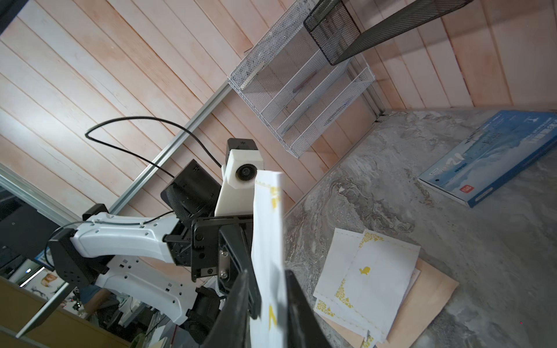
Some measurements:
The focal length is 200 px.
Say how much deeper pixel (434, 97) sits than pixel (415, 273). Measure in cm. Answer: About 21.9 cm further away.
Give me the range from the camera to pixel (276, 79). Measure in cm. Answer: 60.7 cm, roughly.
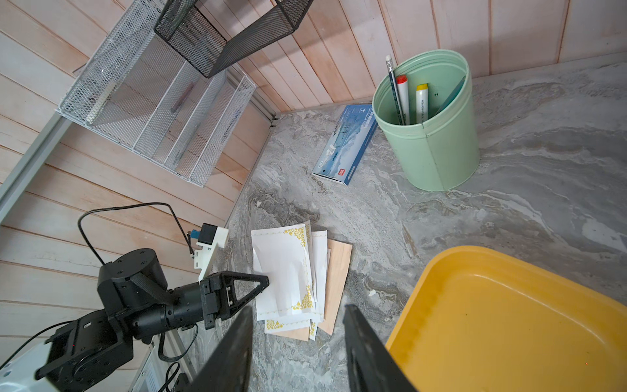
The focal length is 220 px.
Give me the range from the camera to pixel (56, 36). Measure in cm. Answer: 46.1 cm, roughly.
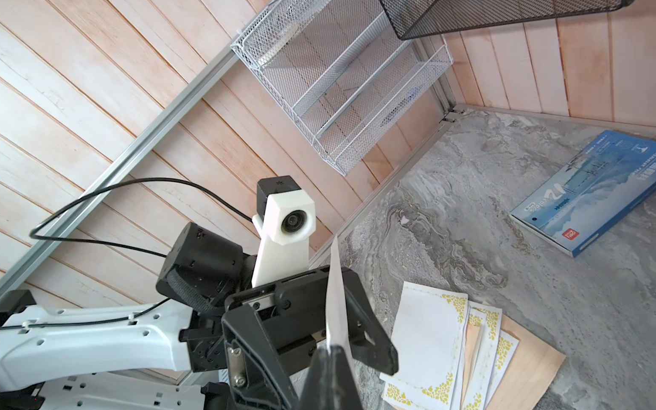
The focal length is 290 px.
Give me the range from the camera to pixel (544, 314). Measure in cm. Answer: 36.2 cm, roughly.
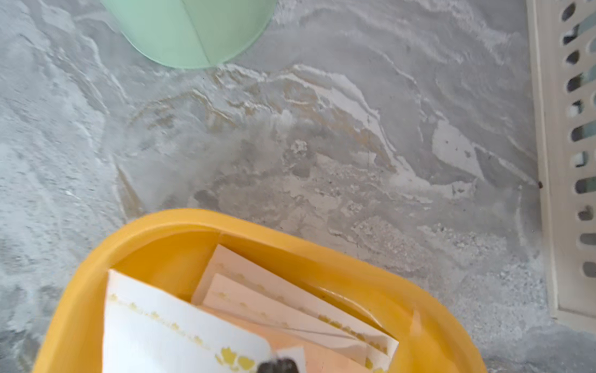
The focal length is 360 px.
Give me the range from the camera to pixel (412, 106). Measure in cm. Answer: 21.4 cm, roughly.
